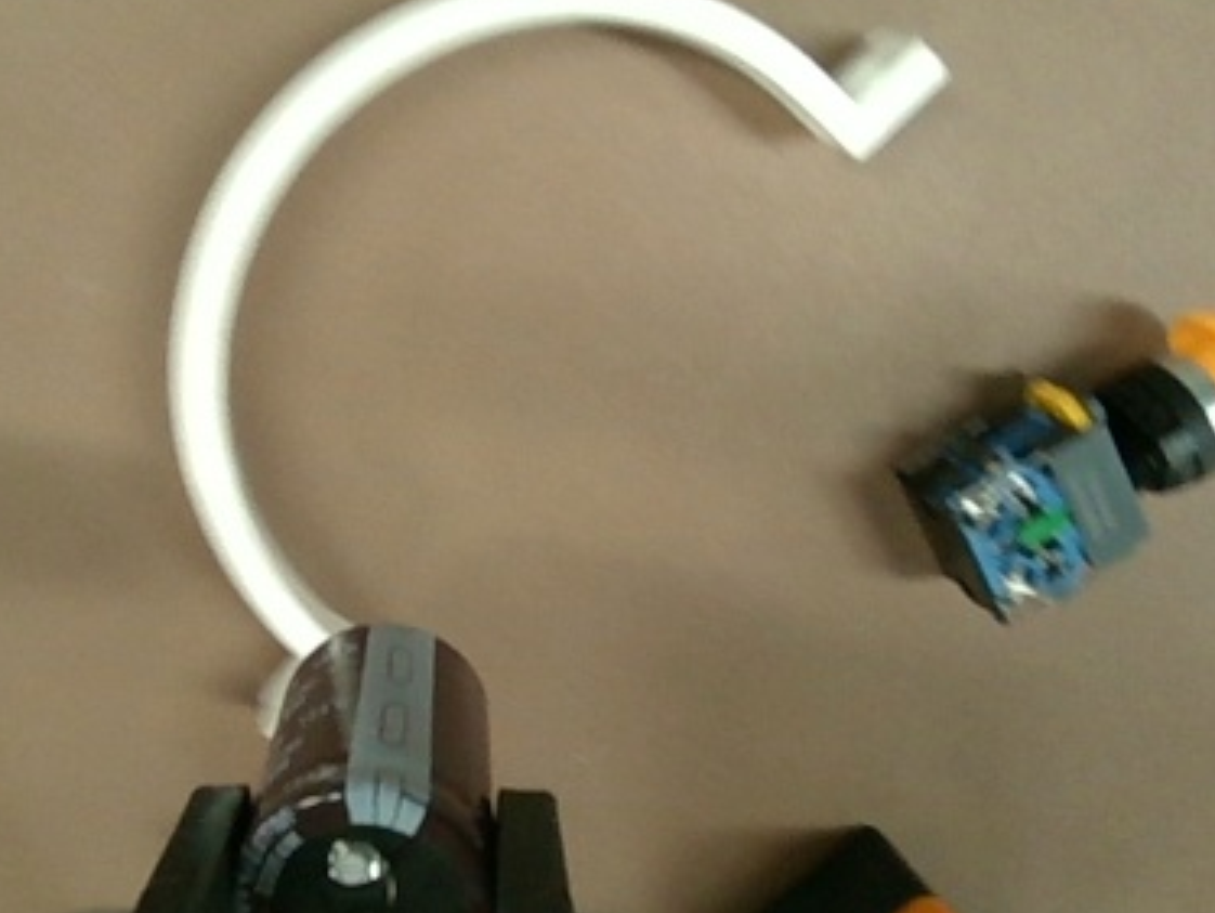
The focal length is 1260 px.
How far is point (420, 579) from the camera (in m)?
0.284
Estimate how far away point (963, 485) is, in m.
0.271
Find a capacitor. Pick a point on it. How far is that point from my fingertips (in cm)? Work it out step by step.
Where the fingertips would meet: at (369, 909), depth: about 16.4 cm
Capacitor: at (362, 872), depth: about 14.0 cm
Ahead = object depth - fingertip depth = 14.0 - 16.4 = -2.4 cm
Right of the fingertips: about 0.1 cm
Down from the fingertips: about -1.3 cm
Distance = sqrt(ahead^2 + right^2 + down^2) = sqrt((-2.4)^2 + 0.1^2 + (-1.3)^2) = 2.7 cm
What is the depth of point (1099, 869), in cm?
32.7
